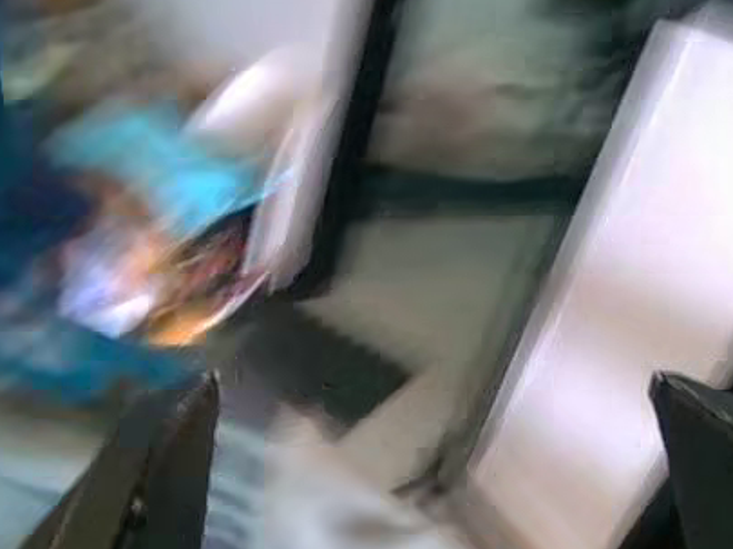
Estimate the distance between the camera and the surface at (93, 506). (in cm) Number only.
8

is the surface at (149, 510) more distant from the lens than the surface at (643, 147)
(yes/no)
No

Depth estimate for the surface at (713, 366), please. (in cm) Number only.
87

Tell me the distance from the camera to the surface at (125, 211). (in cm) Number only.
93

